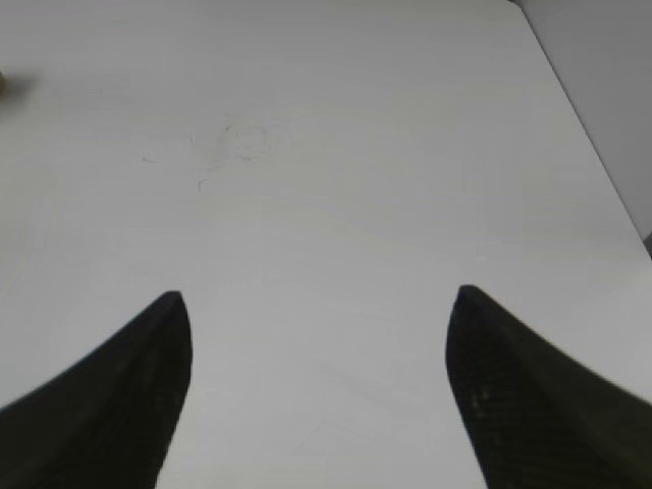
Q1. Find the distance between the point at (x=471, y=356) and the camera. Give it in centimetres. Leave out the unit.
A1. 10.8

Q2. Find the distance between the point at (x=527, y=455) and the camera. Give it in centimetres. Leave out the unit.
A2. 8.5

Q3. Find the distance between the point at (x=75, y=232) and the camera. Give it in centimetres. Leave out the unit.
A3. 38.7

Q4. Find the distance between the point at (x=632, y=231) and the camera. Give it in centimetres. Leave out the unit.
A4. 41.4

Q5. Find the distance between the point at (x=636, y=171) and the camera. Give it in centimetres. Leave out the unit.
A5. 42.1

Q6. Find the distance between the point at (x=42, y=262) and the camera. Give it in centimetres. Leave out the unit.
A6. 36.9

